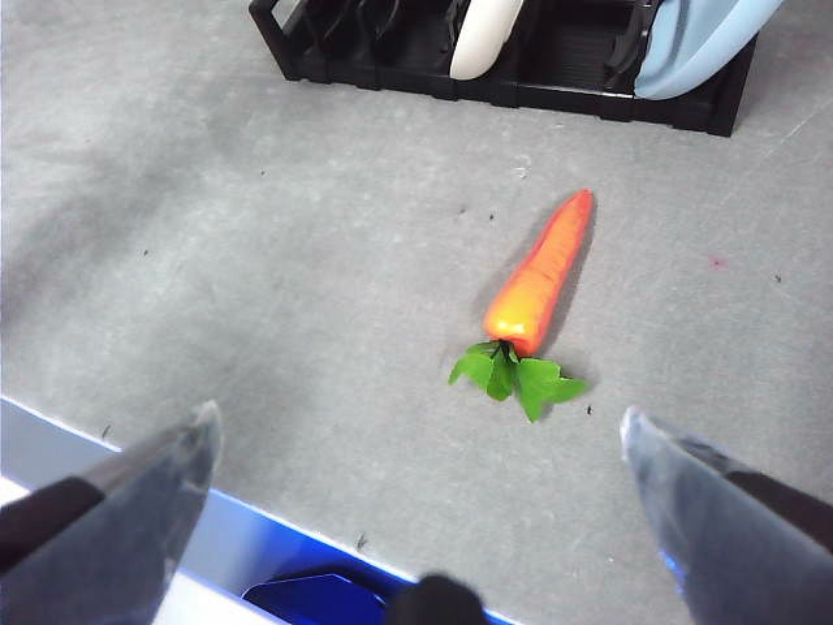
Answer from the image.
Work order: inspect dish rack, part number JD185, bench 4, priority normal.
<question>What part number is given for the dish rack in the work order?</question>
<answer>JD185</answer>
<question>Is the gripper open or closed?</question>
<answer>Open</answer>
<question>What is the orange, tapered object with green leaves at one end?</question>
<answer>A toy carrot</answer>
<question>The carrot near x=536, y=276: still ahead of the fingertips after they advance 0.13m in the direction they face? Write 1 for yes and 0 for no.</question>
<answer>1</answer>
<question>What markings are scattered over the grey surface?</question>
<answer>Small dark specks</answer>
